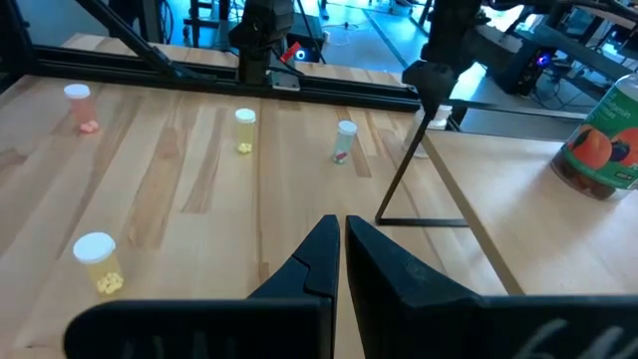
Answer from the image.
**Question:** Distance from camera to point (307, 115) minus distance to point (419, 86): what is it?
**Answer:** About 17.2 cm.

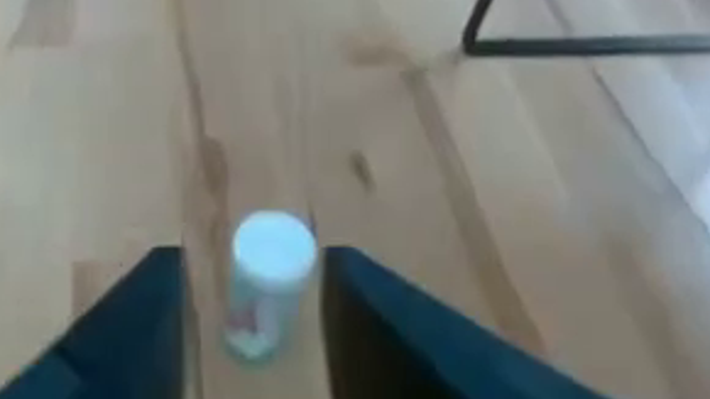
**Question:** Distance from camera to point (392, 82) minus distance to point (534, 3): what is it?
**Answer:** About -6.4 cm.

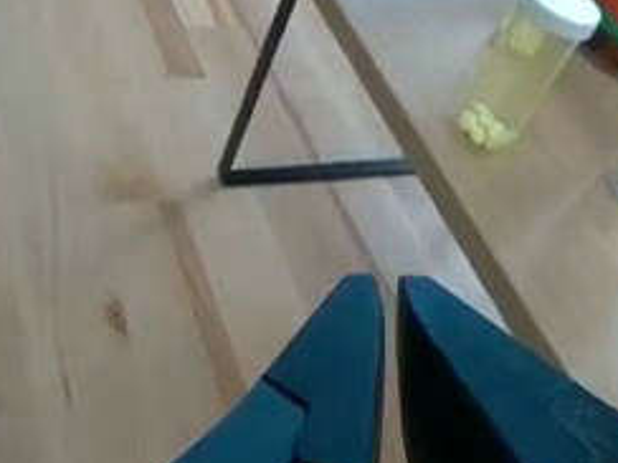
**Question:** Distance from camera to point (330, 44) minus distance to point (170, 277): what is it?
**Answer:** About 17.3 cm.

